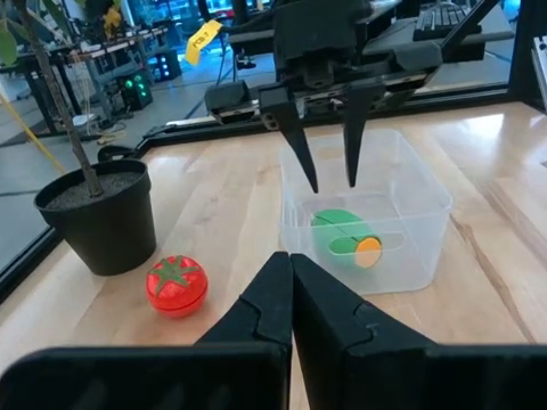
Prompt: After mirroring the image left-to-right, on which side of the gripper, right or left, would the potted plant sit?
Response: Right

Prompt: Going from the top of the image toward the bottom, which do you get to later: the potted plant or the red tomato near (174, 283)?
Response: The red tomato

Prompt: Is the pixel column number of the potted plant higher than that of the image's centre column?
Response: No

